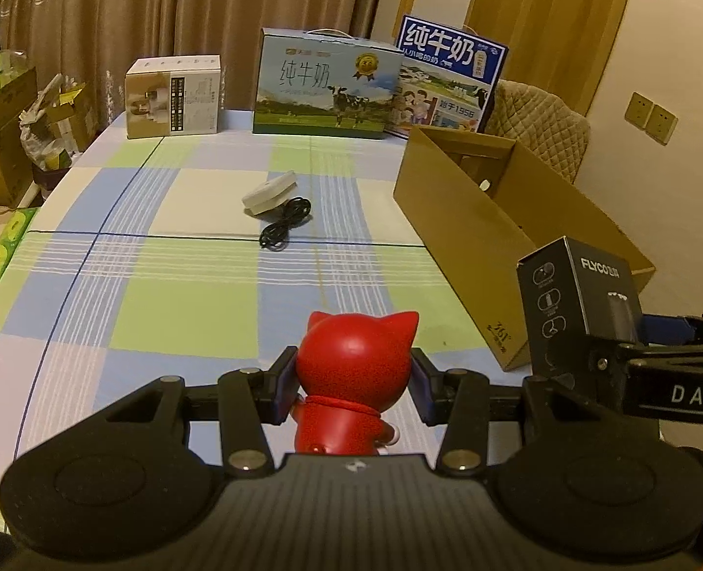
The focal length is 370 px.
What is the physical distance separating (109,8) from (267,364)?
1648 mm

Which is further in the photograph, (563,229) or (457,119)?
(457,119)

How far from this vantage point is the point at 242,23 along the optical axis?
1182mm

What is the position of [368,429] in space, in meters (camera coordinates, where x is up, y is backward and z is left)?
(-0.051, -0.121, -0.006)

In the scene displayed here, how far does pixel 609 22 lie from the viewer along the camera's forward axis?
2.076 ft

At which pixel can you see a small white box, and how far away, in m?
(172, 97), 0.534 m

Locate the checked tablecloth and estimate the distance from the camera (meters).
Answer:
[179, 299], 0.345 meters

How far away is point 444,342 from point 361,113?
1.674ft

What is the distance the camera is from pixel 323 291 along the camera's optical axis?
15.59 inches

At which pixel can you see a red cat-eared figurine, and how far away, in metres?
[357, 362], 0.124 metres

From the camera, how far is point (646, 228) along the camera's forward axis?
0.72 m

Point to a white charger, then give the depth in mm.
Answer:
(270,194), 429 mm

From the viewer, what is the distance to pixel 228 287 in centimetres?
37.2

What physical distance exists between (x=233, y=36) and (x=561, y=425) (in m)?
1.65

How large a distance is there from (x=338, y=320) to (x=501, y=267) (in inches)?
10.37

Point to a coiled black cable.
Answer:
(284, 230)

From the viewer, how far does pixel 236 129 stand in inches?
25.59

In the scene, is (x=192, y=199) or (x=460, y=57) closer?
(x=192, y=199)

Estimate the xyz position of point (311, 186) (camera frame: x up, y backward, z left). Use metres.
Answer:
(0.151, -0.544, 0.061)

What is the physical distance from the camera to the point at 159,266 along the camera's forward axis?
1.220ft

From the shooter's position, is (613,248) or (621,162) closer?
(613,248)

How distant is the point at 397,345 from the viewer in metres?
0.13
